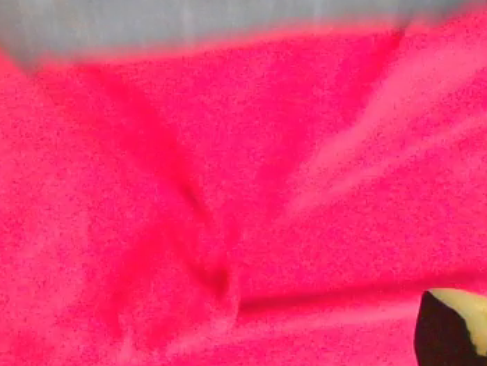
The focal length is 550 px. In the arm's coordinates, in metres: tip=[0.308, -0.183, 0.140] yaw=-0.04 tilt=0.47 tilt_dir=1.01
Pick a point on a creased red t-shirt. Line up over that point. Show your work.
Creased red t-shirt: at (171, 202)
Going straight down, the gripper lands at: (126, 198)
Offset right in the image ≈ 0.018 m
Offset up in the image ≈ -0.003 m
Image right, in the arm's axes = (cos(yaw), sin(yaw)) = (cos(-0.04), sin(-0.04)) = (0.999, -0.040)
Image up, in the arm's axes = (-sin(yaw), cos(yaw)) = (0.040, 0.999)
Move = offset right · image right + offset up · image up = 0.018 · (0.999, -0.040) + (-0.003) · (0.040, 0.999) = (0.018, -0.004) m
Target = tip + move = (0.308, -0.183) + (0.018, -0.004) = (0.326, -0.187) m
Distance to move = √(0.018² + (-0.004)²) = 0.018 m
Lined up to begin with (within 0.02 m)? 0.018 < 0.02, so yes
